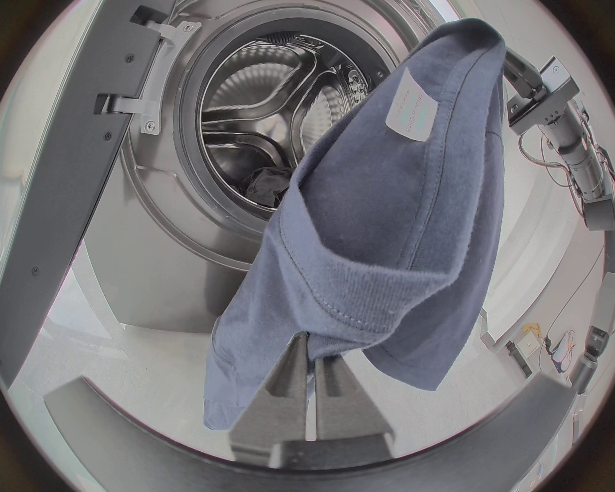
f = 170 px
Between the spot at pixel 174,138 and the spot at pixel 233,204, what's the distance (centimetres)? No need to be exact.
Answer:
approx. 10 centimeters
Estimate the camera's range to the spot at pixel 273,124. Answer in centimetres. No need to be exact.
Answer:
approx. 37 centimeters
How distant is the spot at pixel 273,124 from the spot at pixel 258,103 (centimetres)? No need to be exact.
Answer:
approx. 7 centimeters
Measure how much further back the spot at pixel 258,103 is relative to the spot at pixel 177,373. Answer in centimetres. No need to be exact.
Answer:
approx. 10 centimeters
